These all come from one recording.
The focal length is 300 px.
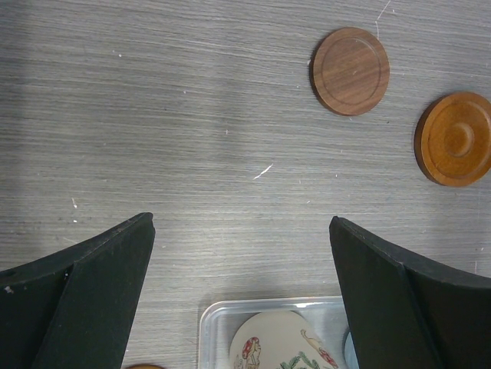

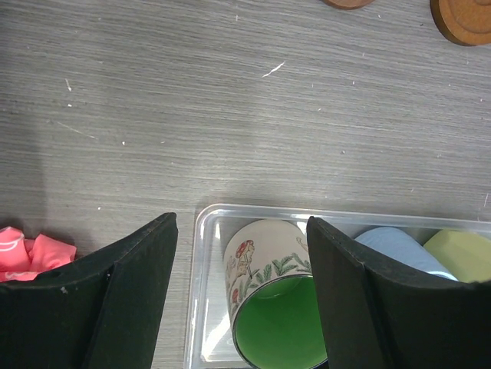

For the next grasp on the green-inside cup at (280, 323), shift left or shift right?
Right
